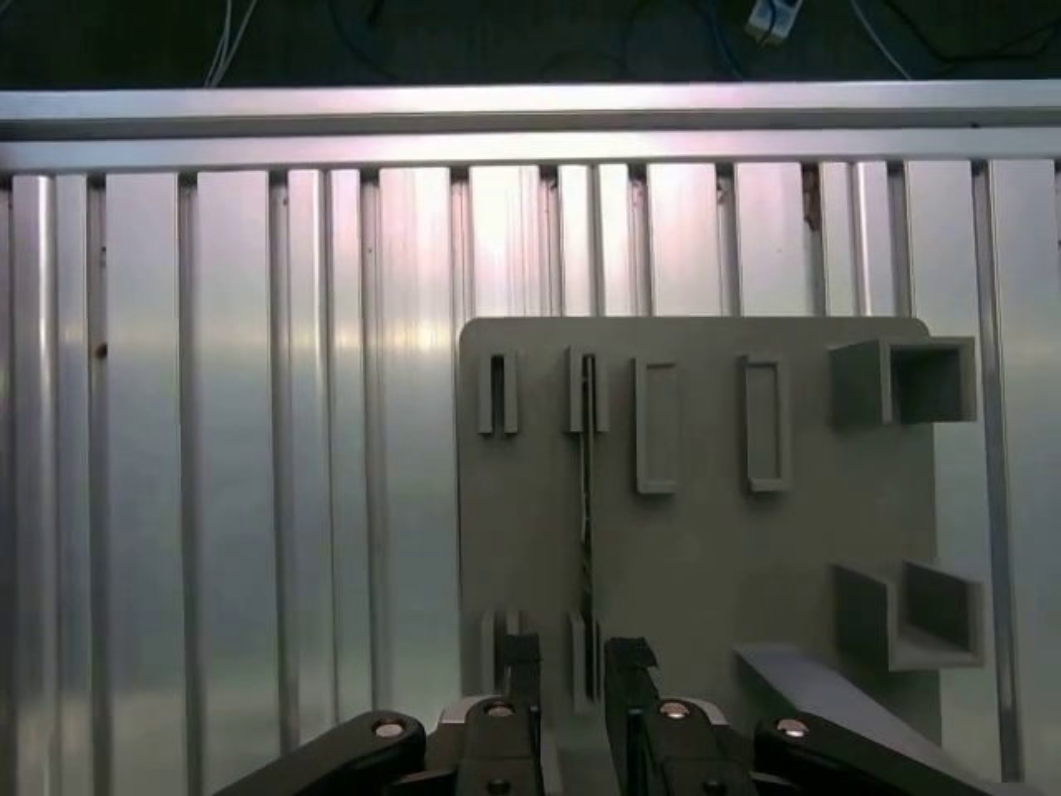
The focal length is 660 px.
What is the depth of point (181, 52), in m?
1.14
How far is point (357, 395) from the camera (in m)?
0.29
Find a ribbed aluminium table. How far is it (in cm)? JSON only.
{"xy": [251, 417], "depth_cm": 28.4}
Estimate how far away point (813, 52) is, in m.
1.18
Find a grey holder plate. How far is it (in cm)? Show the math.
Pixel: (697, 566)
Edge pixels: (461, 548), (934, 548)
Span in pixels = 934 − 461 = 473 px
Real span ≈ 20.5 cm
Distance from the camera = focal length × real span ÷ span in pixels = 660 × 20.5 ÷ 473 = 28.6 cm
